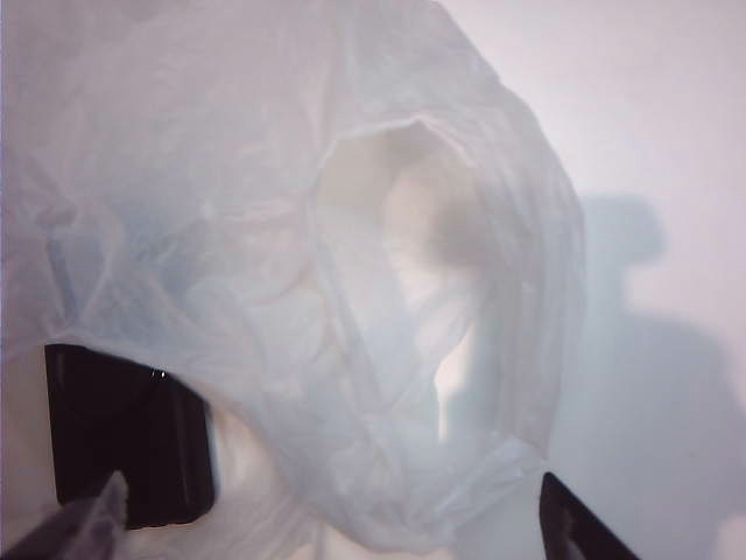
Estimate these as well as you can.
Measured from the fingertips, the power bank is 16.0cm away.
